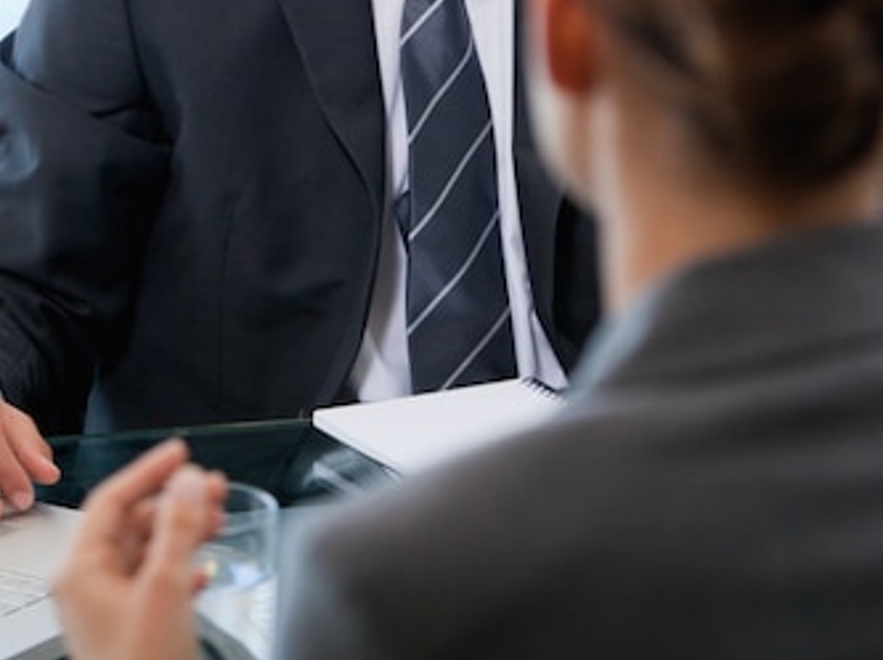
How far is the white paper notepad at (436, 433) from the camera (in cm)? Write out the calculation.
Edge pixels: (321, 433), (562, 397)
Actual size ≈ 11.9 cm
Size in pixels = √((562 − 321)² + (433 − 397)²) = 244 px
Focal length ≈ 4910 px
Depth = focal length × actual size / size in pixels = 4910 × 11.9 / 244 = 239.5 cm
